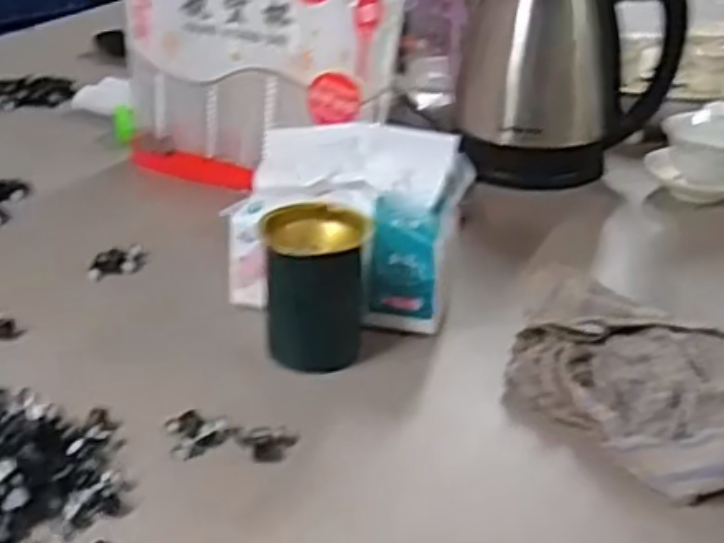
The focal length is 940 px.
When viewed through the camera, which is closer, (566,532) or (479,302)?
(566,532)

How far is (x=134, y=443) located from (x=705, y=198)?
601 mm

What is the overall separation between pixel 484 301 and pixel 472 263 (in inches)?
2.49

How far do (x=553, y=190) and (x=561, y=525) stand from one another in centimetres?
49.2

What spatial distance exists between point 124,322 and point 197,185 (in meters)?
0.205

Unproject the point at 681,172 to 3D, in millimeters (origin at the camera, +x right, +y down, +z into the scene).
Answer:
(298, -94, 927)

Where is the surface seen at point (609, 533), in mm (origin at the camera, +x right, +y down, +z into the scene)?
(137, 147, 554)

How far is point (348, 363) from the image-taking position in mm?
683

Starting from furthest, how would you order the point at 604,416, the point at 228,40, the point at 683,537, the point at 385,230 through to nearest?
the point at 228,40 → the point at 385,230 → the point at 604,416 → the point at 683,537

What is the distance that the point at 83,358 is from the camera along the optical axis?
0.666m

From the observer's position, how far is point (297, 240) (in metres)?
0.662

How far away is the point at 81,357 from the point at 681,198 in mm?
586

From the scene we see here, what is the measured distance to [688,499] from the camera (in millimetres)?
564

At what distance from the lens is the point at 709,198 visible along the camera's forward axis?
927mm

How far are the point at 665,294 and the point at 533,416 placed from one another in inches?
8.22

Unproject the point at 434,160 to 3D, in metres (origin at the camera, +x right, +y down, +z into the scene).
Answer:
(0.055, -0.085, 0.735)

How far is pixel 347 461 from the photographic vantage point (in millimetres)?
588

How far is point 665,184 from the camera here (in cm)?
94.2

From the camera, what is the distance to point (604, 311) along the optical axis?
0.669m

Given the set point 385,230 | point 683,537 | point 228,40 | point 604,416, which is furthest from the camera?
point 228,40

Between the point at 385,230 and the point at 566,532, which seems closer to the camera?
the point at 566,532

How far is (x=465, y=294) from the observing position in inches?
29.88

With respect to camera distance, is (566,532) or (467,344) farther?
(467,344)
